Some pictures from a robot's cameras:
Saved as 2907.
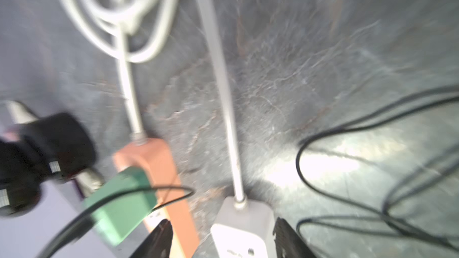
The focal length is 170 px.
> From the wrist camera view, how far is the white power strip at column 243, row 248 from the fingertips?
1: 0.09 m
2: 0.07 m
2
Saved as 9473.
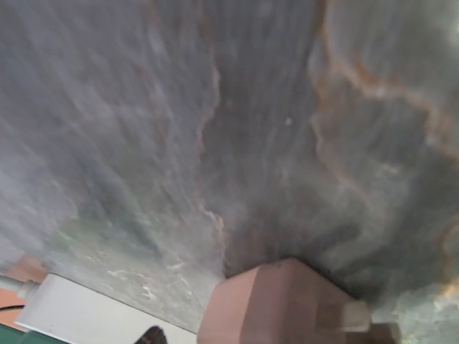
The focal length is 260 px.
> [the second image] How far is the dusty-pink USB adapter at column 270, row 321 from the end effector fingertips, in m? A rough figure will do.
0.03 m
